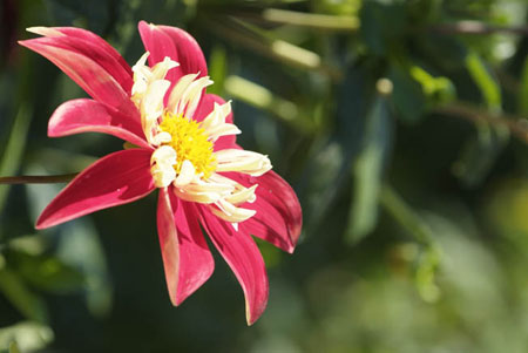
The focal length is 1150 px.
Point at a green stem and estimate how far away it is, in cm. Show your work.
Pixel: (405, 216)
Edge pixels: (381, 189), (431, 244)
Apparent span = sqrt((431 - 381)^2 + (244 - 189)^2) = 74 px
True span ≈ 3.0 cm
Depth = focal length * true span / apparent span = 1150 * 3.0 / 74 = 46.6 cm
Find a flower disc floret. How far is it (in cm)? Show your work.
Pixel: (189, 143)
Edge pixels: (166, 111), (210, 175)
Apparent span = sqrt((210 - 166)^2 + (175 - 111)^2) = 78 px
True span ≈ 2.1 cm
Depth = focal length * true span / apparent span = 1150 * 2.1 / 78 = 31.0 cm
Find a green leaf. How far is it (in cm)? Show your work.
Pixel: (369, 171)
Edge pixels: (357, 241), (383, 97)
Apparent span = sqrt((383 - 357)^2 + (241 - 97)^2) = 146 px
True span ≈ 5.7 cm
Depth = focal length * true span / apparent span = 1150 * 5.7 / 146 = 44.9 cm
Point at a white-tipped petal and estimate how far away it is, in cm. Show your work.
Pixel: (153, 108)
Edge pixels: (148, 141), (157, 80)
Apparent span = sqrt((157 - 148)^2 + (141 - 80)^2) = 62 px
True span ≈ 1.5 cm
Depth = focal length * true span / apparent span = 1150 * 1.5 / 62 = 27.8 cm
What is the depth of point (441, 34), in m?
0.425
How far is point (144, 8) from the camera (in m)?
0.350
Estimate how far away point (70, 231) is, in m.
0.448
